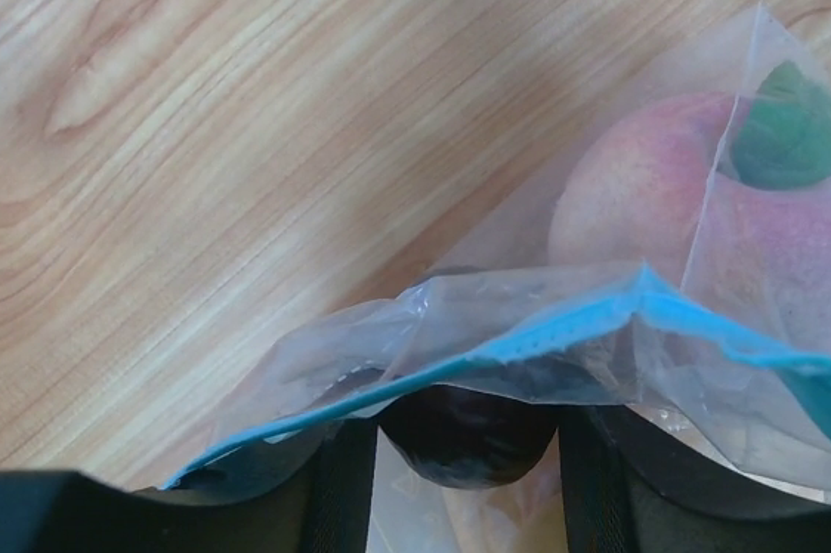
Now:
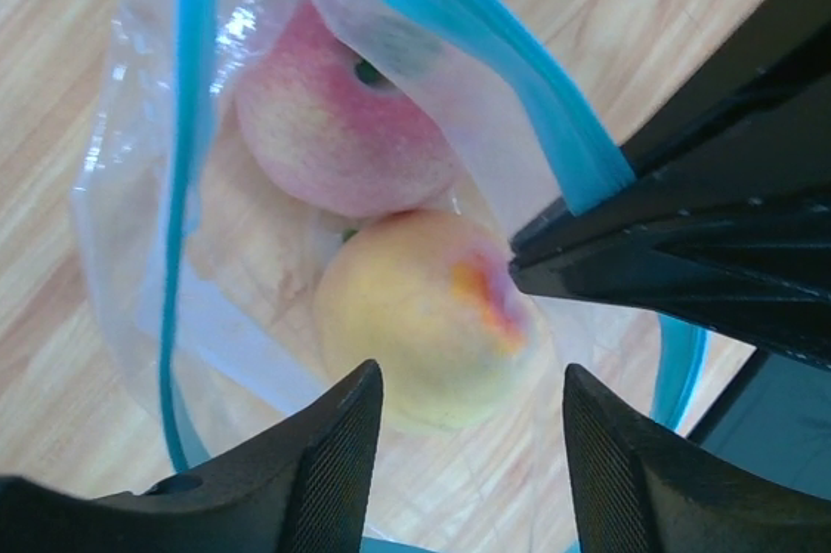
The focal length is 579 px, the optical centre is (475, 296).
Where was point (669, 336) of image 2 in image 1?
moved
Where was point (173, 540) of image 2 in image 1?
on the gripper
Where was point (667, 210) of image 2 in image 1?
moved
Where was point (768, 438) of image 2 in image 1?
out of view
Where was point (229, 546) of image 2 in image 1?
on the gripper
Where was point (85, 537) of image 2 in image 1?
on the gripper
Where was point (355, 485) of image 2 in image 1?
on the gripper
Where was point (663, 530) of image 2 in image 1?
on the gripper
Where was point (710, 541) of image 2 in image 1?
on the gripper
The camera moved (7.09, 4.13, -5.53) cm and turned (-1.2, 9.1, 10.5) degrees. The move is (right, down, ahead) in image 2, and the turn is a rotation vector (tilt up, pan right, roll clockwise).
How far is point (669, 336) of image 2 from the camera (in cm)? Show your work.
In image 1: it moved, so can't triangulate
Estimated depth ~ 12.6 cm
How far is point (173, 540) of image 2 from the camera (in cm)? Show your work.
In image 1: it moves with the camera, so can't triangulate
Estimated depth ~ 4.8 cm
